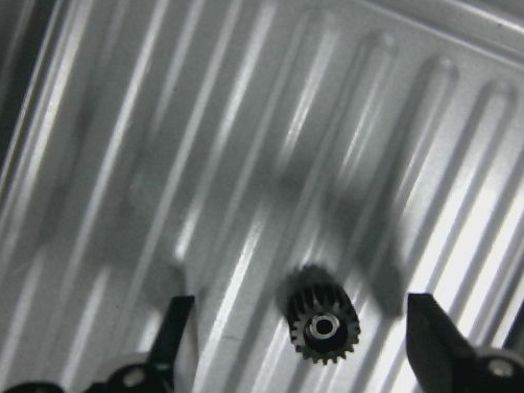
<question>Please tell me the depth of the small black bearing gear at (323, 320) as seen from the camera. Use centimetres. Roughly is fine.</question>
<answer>Somewhere near 15 centimetres.</answer>
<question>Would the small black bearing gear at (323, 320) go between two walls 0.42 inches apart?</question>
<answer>no</answer>
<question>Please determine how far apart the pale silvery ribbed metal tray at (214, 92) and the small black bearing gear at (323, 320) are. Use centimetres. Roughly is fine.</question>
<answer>My estimate is 8 centimetres.</answer>
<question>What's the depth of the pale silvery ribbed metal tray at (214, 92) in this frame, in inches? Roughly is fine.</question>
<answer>Depth: 6 inches.</answer>
